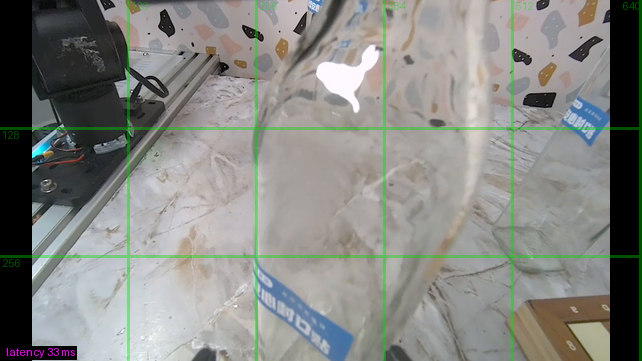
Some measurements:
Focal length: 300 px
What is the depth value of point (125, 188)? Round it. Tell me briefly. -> Depth: 31cm.
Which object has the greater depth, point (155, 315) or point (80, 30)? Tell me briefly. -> Point (80, 30) is the farther one.
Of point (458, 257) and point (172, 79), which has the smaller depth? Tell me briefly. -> Point (458, 257) is closest.
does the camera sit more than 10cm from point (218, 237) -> yes
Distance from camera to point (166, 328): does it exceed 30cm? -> no
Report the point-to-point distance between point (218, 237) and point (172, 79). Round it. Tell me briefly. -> Straight line: 35cm.
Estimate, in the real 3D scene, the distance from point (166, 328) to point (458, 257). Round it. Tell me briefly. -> It comes to 26cm.
